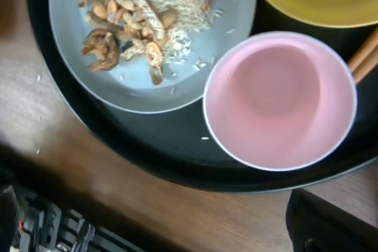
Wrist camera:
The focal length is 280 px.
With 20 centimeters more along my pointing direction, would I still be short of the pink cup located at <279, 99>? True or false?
False.
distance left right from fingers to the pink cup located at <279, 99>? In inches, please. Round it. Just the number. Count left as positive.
-4
